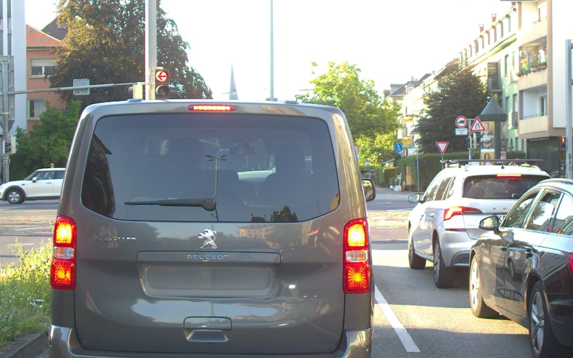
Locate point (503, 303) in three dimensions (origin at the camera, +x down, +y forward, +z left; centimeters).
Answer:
(112, 1051, -196)

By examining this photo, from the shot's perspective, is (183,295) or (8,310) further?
(8,310)

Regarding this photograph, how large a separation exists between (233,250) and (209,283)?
9.4 inches

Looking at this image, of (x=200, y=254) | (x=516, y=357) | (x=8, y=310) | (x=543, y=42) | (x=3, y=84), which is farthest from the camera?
(x=543, y=42)

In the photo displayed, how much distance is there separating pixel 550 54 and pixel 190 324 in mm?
70237

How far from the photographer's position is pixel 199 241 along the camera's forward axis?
6.25 metres

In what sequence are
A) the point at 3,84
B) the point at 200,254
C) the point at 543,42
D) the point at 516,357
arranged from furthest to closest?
the point at 543,42 > the point at 3,84 > the point at 516,357 > the point at 200,254

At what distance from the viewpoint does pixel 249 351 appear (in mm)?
6251

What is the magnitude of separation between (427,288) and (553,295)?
607 cm

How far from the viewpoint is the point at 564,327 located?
8299 millimetres

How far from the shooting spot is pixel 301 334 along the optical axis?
6.29m

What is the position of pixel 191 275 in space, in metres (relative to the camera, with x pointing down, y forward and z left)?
(0.52, 6.30, 0.52)

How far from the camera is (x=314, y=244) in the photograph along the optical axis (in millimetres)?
6261

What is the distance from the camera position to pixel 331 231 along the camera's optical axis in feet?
20.6

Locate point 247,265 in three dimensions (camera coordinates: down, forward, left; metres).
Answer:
(0.47, 6.29, 0.21)

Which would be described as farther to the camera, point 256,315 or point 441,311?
point 441,311

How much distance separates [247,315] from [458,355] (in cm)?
358

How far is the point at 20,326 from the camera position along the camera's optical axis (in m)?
9.09

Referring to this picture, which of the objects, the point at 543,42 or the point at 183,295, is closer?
the point at 183,295

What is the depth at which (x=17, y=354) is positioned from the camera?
8668mm

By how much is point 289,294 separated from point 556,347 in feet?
10.2

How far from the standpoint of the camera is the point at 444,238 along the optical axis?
1470cm

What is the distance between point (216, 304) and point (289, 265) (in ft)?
1.45
